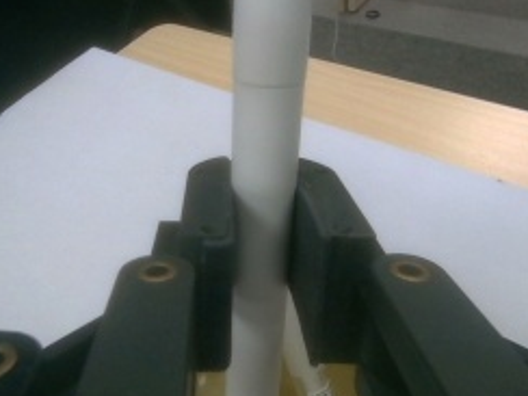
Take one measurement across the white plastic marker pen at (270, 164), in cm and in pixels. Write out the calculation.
Real span ≈ 1.2 cm
Endpoints: (232, 163), (297, 165)
Span in the image = sqrt((297 - 232)^2 + (165 - 163)^2) = 65 px
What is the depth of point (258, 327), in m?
0.10
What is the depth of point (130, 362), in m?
0.05
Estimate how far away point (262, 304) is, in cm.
9.7
